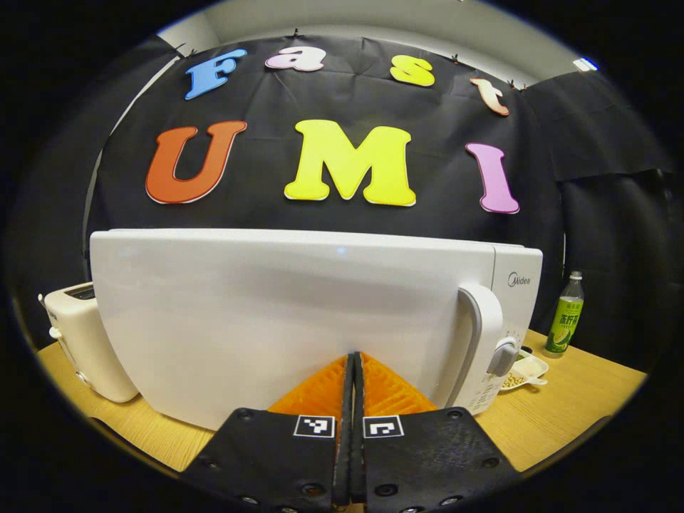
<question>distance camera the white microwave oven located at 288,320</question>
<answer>approx. 0.123m</answer>
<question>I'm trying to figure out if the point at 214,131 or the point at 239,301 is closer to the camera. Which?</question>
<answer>the point at 239,301</answer>
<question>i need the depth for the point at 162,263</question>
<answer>approx. 0.110m</answer>
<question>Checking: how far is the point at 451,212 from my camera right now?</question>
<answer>approx. 0.518m</answer>
